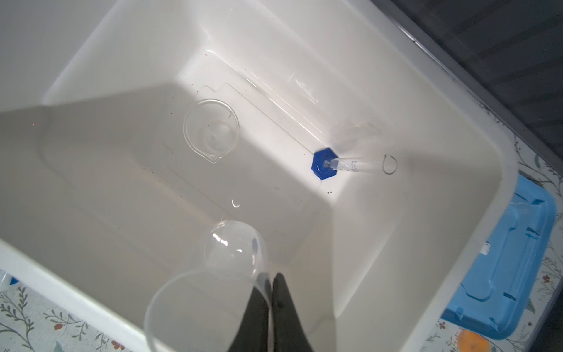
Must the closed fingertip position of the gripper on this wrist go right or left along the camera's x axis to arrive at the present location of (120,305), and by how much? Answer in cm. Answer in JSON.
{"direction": "left", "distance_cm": 8.5}

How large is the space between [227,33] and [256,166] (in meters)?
0.15

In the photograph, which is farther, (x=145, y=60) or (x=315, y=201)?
(x=315, y=201)

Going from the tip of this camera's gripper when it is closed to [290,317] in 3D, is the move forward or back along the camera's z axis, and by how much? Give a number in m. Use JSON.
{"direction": "back", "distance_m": 0.028}

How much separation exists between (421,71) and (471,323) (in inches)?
16.84

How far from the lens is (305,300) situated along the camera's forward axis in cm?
22.7

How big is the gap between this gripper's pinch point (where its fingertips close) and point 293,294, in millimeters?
189

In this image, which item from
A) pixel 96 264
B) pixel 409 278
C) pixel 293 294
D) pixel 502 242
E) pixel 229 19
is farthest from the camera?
pixel 502 242

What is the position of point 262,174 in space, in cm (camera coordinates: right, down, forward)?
(-1.4, 0.4, 28.4)

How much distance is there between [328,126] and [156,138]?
0.23m

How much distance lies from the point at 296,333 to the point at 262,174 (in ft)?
0.75

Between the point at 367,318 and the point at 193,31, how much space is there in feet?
1.07

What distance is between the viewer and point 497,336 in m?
0.33

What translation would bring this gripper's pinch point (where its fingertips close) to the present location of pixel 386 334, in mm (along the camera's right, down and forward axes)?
(83, 58, 46)

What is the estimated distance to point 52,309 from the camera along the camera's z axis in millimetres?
261

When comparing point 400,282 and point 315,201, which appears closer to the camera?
point 400,282

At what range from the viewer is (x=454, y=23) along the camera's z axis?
0.30m

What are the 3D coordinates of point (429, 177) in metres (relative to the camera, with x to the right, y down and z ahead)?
(0.144, 0.005, 0.179)

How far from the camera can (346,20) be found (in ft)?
0.42

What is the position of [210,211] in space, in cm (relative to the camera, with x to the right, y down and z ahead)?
(-8.6, 5.2, 27.6)

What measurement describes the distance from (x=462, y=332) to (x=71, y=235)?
1.756 ft

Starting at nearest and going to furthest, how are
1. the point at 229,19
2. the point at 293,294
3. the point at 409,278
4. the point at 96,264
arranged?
the point at 96,264, the point at 409,278, the point at 229,19, the point at 293,294

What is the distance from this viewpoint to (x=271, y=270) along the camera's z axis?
11.31 inches

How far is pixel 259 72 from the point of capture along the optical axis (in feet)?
0.85

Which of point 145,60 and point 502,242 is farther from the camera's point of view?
point 502,242

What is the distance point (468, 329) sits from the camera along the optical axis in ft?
1.05

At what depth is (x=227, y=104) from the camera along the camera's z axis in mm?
276
